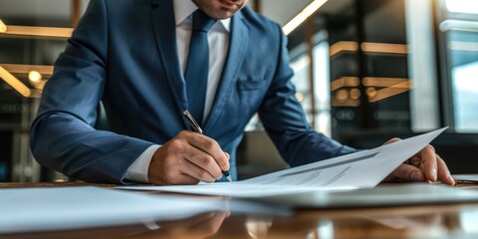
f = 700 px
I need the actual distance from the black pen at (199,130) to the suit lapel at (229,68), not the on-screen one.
The vector from the black pen at (199,130) to the suit lapel at (229,68) has a length of 0.316 meters.
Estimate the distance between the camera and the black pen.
Looking through the camera, the black pen is about 0.950 meters away.
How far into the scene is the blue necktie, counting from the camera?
Judging by eye, the blue necktie is 1.212 meters from the camera.
